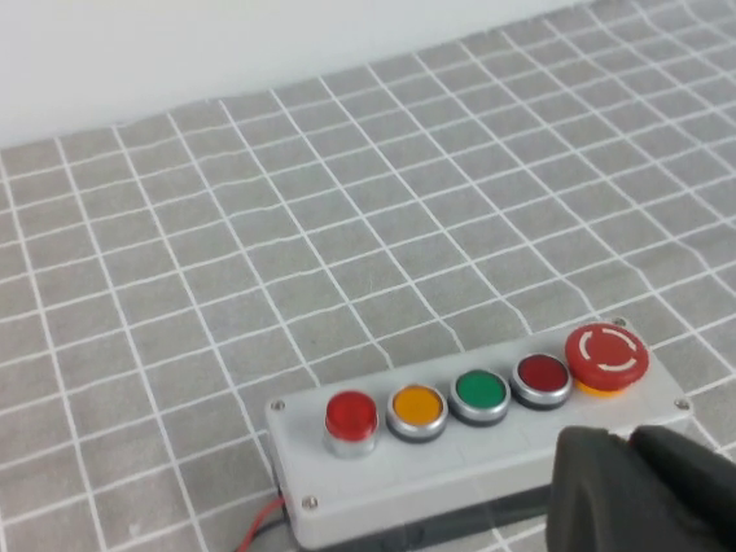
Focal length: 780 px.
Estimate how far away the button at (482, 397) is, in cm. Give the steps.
Actual size ~ 2.8 cm
Endpoints: (450, 397), (509, 397)
Apparent size = 509 - 450 = 59 px
Distance = focal length * actual size / apparent size = 780 * 2.8 / 59 = 37.0 cm
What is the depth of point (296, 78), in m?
0.74
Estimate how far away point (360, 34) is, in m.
0.74
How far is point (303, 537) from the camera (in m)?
0.37
